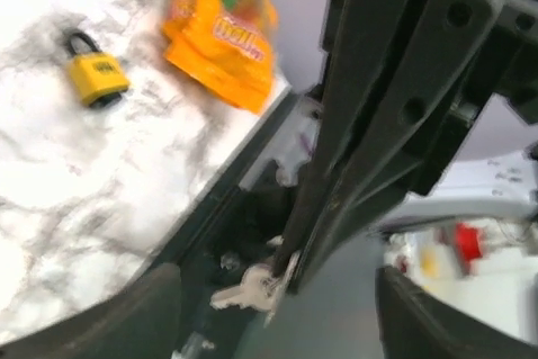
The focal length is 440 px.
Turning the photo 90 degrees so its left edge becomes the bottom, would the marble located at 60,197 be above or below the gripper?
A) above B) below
B)
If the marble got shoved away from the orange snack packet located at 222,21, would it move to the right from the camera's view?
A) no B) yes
A)
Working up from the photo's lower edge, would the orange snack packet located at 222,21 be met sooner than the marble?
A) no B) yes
A)
